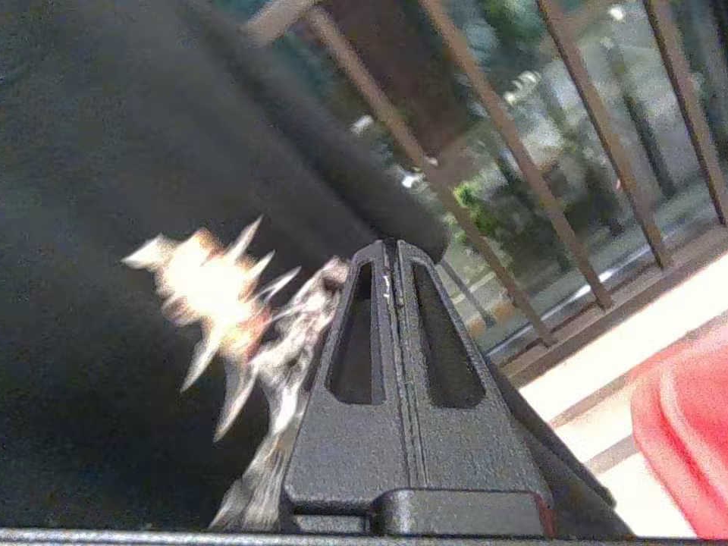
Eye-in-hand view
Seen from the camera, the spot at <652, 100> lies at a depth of 86.1 cm.
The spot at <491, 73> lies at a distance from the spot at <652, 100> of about 29.6 cm.
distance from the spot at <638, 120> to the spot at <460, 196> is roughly 33.3 cm
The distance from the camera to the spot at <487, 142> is 84.6 cm.
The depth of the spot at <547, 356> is 102.9 cm.
